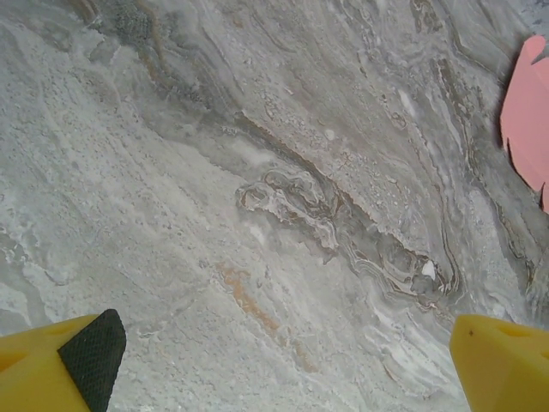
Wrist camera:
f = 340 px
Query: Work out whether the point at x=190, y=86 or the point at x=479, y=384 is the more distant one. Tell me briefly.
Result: The point at x=190, y=86, I'd say.
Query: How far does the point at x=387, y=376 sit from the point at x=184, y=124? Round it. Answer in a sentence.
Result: The distance is about 11 inches.
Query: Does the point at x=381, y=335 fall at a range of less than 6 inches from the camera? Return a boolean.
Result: false
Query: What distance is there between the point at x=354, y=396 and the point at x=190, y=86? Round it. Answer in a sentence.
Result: I get 12 inches.
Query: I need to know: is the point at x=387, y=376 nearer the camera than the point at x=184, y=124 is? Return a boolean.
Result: false
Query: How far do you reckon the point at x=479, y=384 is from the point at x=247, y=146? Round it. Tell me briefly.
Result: Straight line: 9 inches.
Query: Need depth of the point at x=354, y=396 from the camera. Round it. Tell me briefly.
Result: 12 inches, roughly.
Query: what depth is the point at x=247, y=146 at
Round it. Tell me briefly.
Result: Depth: 11 inches.
